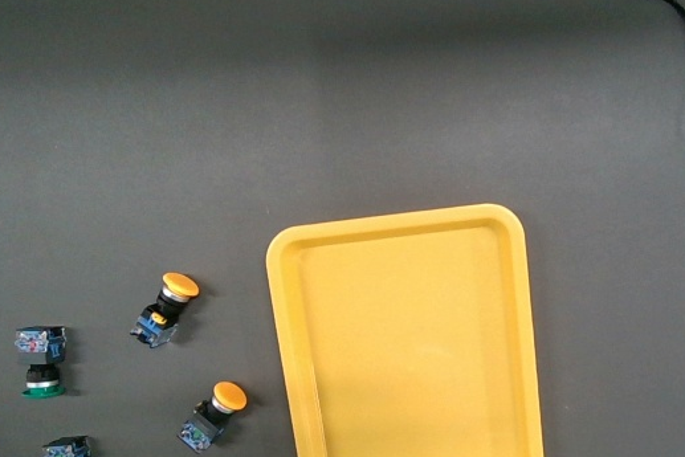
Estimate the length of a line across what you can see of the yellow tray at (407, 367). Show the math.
Physical span ~ 26.7 cm
Edges: (285, 381), (536, 353)
Span in pixels = sqrt((536 - 285)**2 + (381 - 353)**2) = 253 px
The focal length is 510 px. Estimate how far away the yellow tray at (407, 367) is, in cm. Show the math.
Depth = focal length * physical span / span in pixels = 510 * 26.7 / 253 = 53.8 cm
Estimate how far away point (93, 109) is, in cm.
54.6
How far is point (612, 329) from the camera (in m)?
0.554
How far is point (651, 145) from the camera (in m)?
0.523
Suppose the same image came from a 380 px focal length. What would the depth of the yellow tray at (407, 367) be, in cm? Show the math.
Depth = focal length * physical span / span in pixels = 380 * 26.7 / 253 = 40.1 cm
